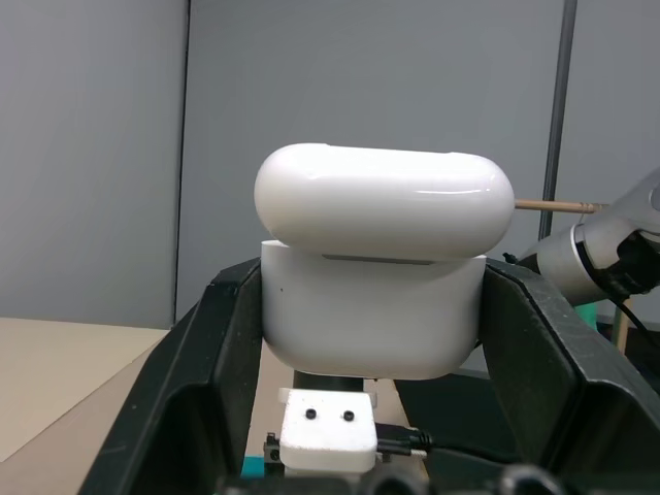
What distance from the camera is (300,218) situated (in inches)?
3.00

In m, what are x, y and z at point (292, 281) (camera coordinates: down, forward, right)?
(0.007, 0.090, -0.008)

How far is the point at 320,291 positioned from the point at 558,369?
0.155 feet

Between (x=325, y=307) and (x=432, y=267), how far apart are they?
0.03 m

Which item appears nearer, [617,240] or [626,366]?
[626,366]

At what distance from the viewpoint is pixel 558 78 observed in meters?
1.05

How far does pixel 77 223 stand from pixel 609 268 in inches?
38.79

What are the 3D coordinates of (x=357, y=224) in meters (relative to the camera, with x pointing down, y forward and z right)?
(-0.005, 0.075, 0.005)

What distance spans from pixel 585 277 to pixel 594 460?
0.977ft

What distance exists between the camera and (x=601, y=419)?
0.06 meters

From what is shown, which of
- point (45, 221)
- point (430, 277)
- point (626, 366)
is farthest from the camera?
point (45, 221)

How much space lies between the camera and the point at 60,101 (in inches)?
33.13

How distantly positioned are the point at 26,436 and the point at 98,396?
86 millimetres

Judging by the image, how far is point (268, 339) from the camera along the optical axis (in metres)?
0.10

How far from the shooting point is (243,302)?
0.269 ft

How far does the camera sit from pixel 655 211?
0.28 metres

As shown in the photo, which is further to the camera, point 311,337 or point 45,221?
point 45,221

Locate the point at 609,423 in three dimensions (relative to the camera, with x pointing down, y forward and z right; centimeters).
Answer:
(2.6, 6.0, 4.2)

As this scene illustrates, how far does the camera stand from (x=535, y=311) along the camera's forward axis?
0.234ft

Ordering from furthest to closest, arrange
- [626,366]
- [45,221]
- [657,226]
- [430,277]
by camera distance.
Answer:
[45,221], [657,226], [430,277], [626,366]

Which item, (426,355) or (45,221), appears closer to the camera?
(426,355)

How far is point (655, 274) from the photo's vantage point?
0.933 ft

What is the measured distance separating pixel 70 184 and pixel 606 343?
3.389 feet
